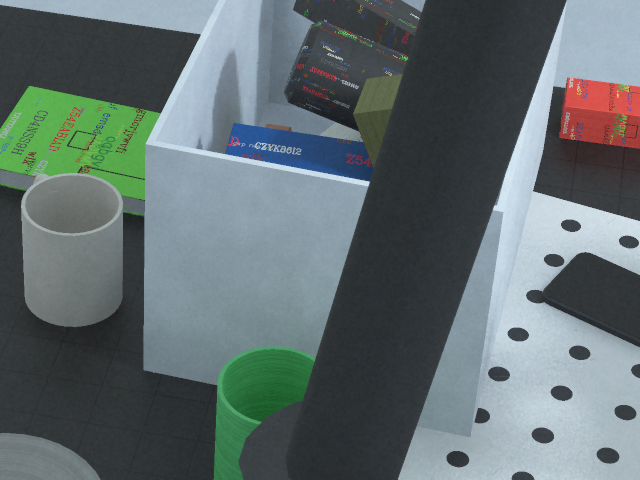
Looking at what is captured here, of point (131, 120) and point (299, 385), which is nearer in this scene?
point (299, 385)

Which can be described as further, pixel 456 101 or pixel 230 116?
pixel 230 116

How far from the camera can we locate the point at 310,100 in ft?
5.32

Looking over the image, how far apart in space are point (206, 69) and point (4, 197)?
0.869 ft

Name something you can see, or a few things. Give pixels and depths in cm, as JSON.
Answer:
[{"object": "mug", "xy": [72, 262], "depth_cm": 162.6}]

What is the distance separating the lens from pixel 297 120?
74.69 inches

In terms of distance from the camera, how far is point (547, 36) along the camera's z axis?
42.54 inches

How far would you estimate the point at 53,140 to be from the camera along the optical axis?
182.7 cm

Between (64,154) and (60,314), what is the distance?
20.2 cm

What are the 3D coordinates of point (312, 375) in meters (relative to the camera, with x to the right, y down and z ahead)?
(-0.004, 0.080, 1.242)

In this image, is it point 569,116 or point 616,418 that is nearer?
point 616,418

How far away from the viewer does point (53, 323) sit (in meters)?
1.67

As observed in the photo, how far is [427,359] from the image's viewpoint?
3.939 feet

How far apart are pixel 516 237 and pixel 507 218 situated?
0.617 ft

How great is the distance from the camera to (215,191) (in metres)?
1.51

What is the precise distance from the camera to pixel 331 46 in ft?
5.29

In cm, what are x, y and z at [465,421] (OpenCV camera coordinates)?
(11.0, 13.8, 158.8)

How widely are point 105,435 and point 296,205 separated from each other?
0.781ft
